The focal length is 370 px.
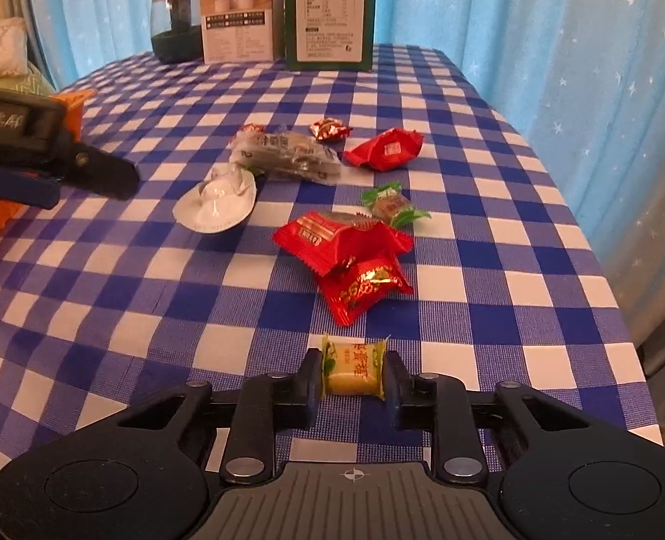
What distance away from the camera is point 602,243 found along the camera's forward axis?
0.88m

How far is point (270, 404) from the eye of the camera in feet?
0.26

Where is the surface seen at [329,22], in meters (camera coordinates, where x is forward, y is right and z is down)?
(0.437, -0.009, -0.345)

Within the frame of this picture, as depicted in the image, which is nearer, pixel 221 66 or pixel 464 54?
pixel 221 66

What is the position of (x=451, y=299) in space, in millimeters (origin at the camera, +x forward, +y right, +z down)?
(201, 67, 17)

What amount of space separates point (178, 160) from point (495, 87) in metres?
0.72

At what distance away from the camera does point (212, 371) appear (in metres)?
0.17

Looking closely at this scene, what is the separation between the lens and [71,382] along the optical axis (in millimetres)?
160

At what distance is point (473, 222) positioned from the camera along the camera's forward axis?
0.818 feet

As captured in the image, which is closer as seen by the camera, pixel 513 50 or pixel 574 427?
pixel 574 427

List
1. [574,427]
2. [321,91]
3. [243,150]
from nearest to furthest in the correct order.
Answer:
[574,427], [243,150], [321,91]

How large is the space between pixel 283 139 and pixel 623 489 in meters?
0.29

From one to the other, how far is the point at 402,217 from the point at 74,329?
22.0cm

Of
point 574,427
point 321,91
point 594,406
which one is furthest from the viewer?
point 321,91

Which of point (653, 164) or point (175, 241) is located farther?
point (653, 164)

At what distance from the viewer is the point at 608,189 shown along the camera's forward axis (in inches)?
28.99

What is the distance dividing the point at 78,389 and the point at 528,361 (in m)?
0.24

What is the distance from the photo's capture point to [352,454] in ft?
0.47

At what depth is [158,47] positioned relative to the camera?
22.53 inches

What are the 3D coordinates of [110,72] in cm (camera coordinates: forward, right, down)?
(61.3, -48.6, -42.2)

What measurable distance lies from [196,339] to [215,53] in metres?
0.57

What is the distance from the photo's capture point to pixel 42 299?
0.20 metres

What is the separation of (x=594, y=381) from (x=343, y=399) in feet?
0.44
